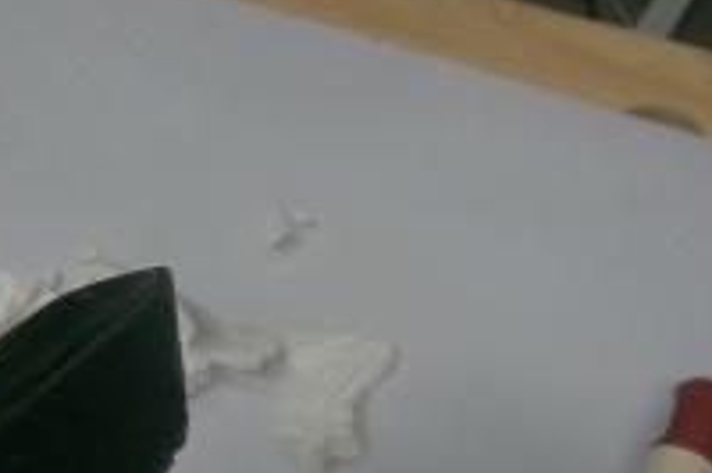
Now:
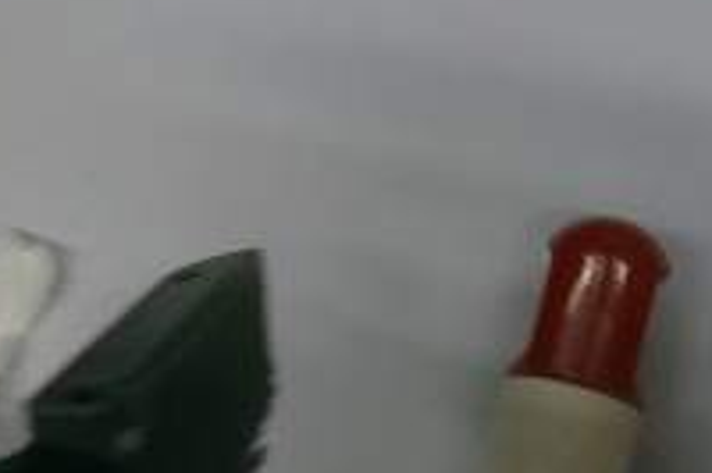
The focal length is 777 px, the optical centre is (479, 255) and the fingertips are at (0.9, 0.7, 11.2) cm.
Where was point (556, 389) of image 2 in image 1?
[680, 451]
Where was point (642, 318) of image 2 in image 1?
out of view
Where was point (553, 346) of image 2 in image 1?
[679, 432]
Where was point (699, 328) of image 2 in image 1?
out of view
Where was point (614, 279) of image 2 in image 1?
out of view
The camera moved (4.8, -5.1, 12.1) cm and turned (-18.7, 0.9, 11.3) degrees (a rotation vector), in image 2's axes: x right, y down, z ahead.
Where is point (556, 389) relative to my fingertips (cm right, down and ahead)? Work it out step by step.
Match in image 1: (680, 451)
Lens distortion: small
Corrected for the turn = (680, 451) rotated by (18.7, -0.9, -11.3) degrees = (672, 154)
Parallax in y = 154 - 389 = -235 px
Pixels from centre = 154 - 255 = -101 px
Depth = (focal length * move down - pixels from centre * move ahead) / parallax = (777 * (-5.1) - (-101) * 12.1) / (-235) = (-3962.7 - (-1222.1)) / (-235) = -2740.6 / (-235) = 11.7 cm
Right of the camera = (x - centre x) * depth / focal length = (556 - 479) * 11.7 / 777 = 1.2 cm
Down from the camera = (y - centre y) * depth / focal length = (389 - 255) * 11.7 / 777 = 2.0 cm
From the fingertips = (right, down, depth) - fingertips = (1.2, 2.0, 11.7) - (0.9, 0.7, 11.2) = (0.3, 1.3, 0.5) cm
Is that point where the fingertips would close? maybe
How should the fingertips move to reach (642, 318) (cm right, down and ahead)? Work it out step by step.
Match in image 1: out of view, so can't triangulate
Estimated depth ~ 12.4 cm
Right of the camera = (x - centre x) * depth / focal length = (642 - 479) * 12.4 / 777 = 2.6 cm
Down from the camera = (y - centre y) * depth / focal length = (318 - 255) * 12.4 / 777 = 1.0 cm
From the fingertips = (right, down, depth) - fingertips = (2.6, 1.0, 12.4) - (0.9, 0.7, 11.2) = (1.7, 0.3, 1.2) cm
Is that point where the fingertips would close? maybe
